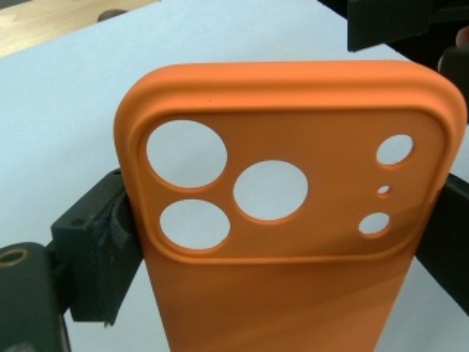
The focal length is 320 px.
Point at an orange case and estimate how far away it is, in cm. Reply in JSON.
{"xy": [290, 289], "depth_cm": 8.9}
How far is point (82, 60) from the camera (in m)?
0.32
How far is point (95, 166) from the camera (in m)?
0.26
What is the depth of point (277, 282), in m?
0.09
